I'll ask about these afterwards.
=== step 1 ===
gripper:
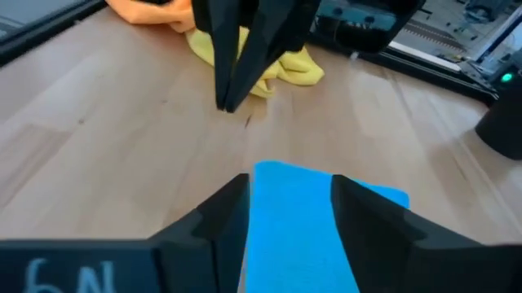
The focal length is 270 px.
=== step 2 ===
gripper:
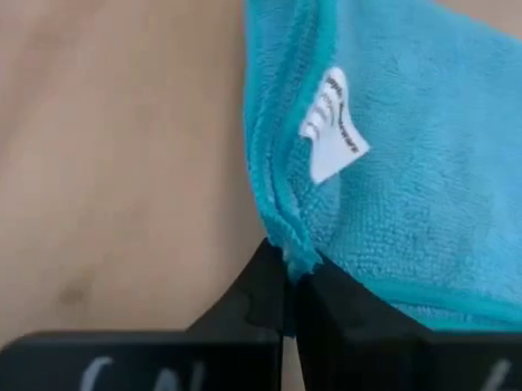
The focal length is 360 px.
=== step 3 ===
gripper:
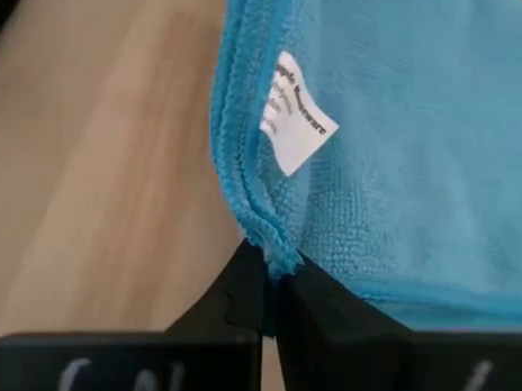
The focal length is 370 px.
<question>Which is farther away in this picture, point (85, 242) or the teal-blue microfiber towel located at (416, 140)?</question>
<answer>teal-blue microfiber towel located at (416, 140)</answer>
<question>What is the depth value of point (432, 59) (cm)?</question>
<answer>15.4</answer>
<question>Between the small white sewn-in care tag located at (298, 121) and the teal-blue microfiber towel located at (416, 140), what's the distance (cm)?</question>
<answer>6.1</answer>
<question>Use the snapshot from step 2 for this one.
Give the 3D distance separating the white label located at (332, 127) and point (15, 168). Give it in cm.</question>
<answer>9.7</answer>
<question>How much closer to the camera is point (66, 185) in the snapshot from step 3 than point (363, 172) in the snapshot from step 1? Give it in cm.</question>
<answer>16.1</answer>
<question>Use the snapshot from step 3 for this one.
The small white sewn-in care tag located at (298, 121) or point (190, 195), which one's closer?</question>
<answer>small white sewn-in care tag located at (298, 121)</answer>
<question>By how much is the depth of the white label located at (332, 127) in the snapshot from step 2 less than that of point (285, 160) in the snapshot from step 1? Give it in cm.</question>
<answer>14.1</answer>
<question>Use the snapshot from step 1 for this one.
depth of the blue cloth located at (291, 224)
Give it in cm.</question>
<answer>20.9</answer>
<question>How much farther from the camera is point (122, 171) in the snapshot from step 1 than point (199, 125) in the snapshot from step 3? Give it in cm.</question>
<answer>6.0</answer>
